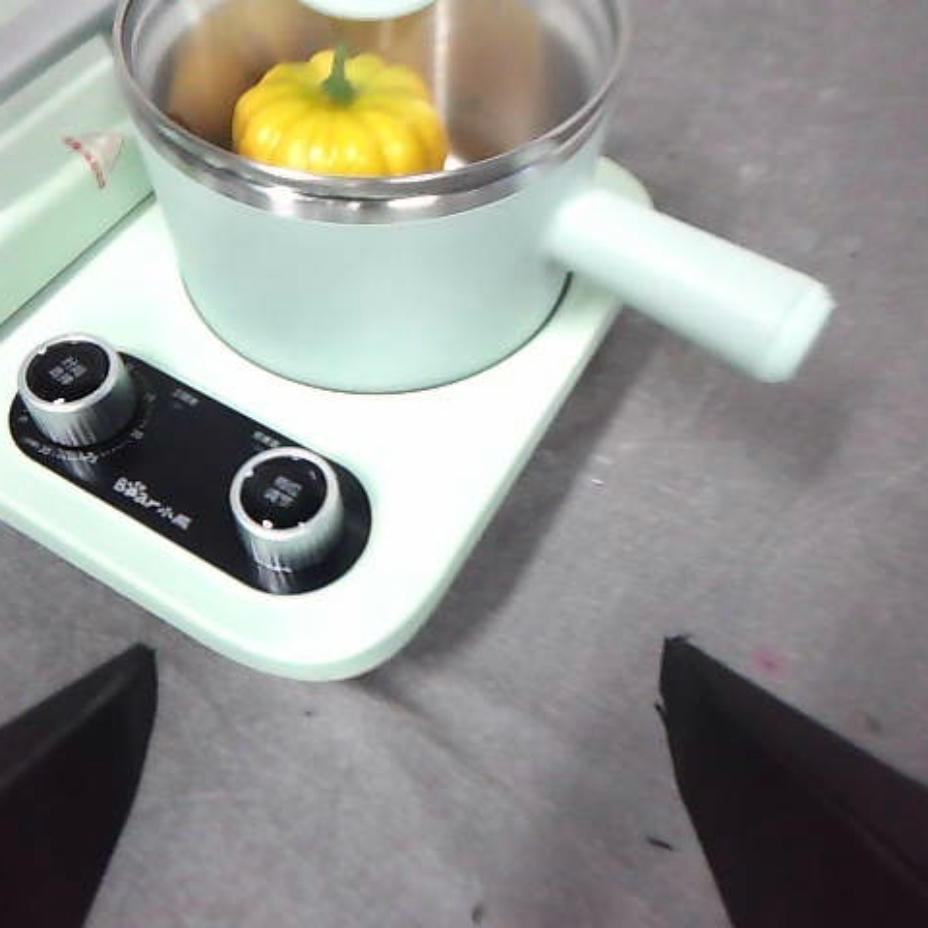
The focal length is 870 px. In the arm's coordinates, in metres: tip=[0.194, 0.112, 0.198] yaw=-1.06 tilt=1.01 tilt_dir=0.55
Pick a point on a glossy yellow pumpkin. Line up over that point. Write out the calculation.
Glossy yellow pumpkin: pixel (327, 115)
Where the gripper would land: (435, 908)
Offset right in the picture ≈ -0.034 m
Offset up in the picture ≈ 0.234 m
Picture right, in the arm's axes = (cos(yaw), sin(yaw)) = (cos(-1.06), sin(-1.06)) = (0.489, -0.872)
Picture up, in the arm's axes = (-sin(yaw), cos(yaw)) = (0.872, 0.489)
Move = offset right * picture right + offset up * picture up = -0.034 * (0.489, -0.872) + 0.234 * (0.872, 0.489) = (0.187, 0.144) m
Goal = tip + move = (0.194, 0.112) + (0.187, 0.144) = (0.381, 0.256) m
Length of the move = sqrt(0.187^2 + 0.144^2) = 0.236 m
Lined up already (within 0.02 m)? 0.236 >= 0.02, so no
